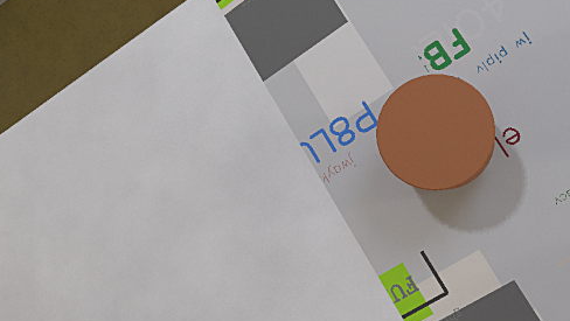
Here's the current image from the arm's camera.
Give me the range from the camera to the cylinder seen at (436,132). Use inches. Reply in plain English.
Its depth is about 9.2 inches.
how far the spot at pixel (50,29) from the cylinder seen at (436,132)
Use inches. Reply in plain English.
It's about 59.7 inches.
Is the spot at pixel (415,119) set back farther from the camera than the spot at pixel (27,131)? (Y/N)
N
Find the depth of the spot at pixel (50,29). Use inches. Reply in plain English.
Depth: 60.9 inches.
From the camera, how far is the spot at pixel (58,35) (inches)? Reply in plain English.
That's 60.5 inches.
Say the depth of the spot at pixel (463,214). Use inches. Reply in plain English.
10.7 inches from the camera.
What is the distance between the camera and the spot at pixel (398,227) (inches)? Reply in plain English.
Approximately 11.1 inches.
